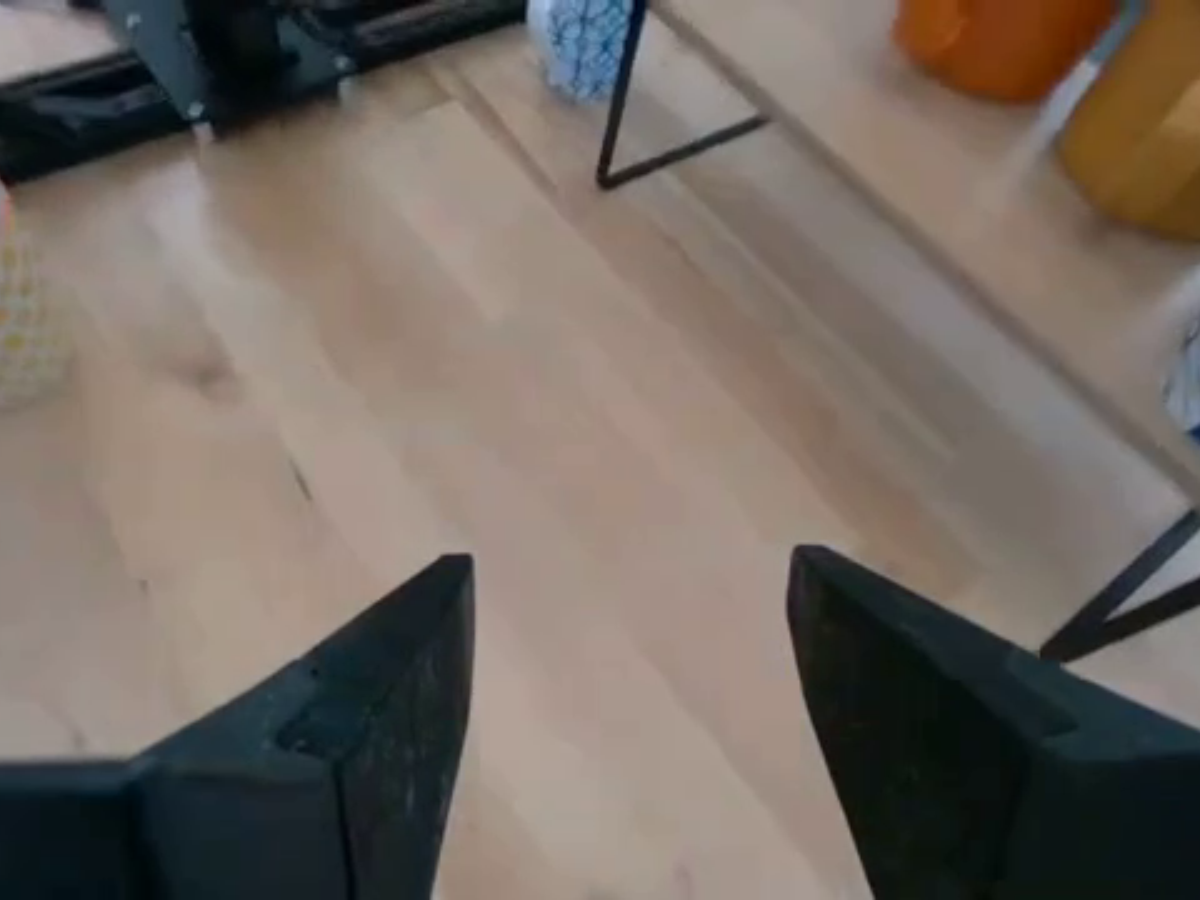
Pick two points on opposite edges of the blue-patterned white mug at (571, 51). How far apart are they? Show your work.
True span ≈ 5.8 cm
Endpoints: (541, 51), (623, 51)
Apparent span = 623 − 541 = 82 px
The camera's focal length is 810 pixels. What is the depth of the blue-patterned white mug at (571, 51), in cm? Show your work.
Depth = focal length × true span ÷ apparent span = 810 × 5.8 ÷ 82 = 57.3 cm
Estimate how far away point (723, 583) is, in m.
0.428
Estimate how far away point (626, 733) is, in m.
0.384
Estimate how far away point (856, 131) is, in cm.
39.9
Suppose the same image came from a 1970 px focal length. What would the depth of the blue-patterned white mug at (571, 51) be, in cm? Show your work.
Depth = focal length × true span ÷ apparent span = 1970 × 5.8 ÷ 82 = 139.3 cm
